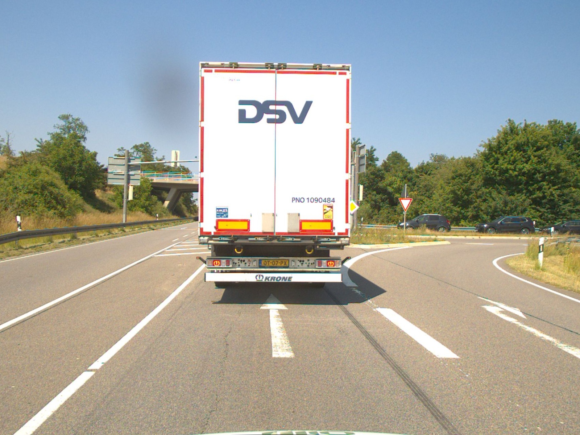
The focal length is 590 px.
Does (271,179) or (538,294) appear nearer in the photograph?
(271,179)

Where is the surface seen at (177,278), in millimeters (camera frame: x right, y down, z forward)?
(-2648, 1385, 13762)

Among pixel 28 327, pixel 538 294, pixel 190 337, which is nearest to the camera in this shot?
pixel 190 337

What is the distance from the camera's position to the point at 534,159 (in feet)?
177

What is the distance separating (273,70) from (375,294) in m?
4.63

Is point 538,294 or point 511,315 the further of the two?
point 538,294

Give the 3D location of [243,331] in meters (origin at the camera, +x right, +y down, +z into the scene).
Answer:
(-0.61, 1.44, 7.74)

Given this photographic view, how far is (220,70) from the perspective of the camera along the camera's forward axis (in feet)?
31.8

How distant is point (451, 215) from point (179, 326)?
184 ft

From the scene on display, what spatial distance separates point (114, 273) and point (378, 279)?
6.62 meters

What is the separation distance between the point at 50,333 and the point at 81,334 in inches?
17.9

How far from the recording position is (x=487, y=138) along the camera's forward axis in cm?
5686

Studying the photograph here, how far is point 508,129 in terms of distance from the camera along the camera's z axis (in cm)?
5879

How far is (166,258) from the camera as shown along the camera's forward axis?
64.2ft

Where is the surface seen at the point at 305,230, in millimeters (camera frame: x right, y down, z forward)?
(252, 207, 9810)

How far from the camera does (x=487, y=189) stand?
2244 inches

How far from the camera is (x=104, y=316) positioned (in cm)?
867

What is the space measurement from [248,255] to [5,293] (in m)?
4.92

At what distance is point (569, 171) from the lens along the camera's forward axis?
5515 centimetres

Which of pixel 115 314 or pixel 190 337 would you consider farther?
pixel 115 314

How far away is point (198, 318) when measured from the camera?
8686mm

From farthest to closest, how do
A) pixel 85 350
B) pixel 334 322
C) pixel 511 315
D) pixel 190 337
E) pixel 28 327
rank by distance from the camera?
pixel 511 315 → pixel 334 322 → pixel 28 327 → pixel 190 337 → pixel 85 350

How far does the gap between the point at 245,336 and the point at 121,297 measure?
410 centimetres
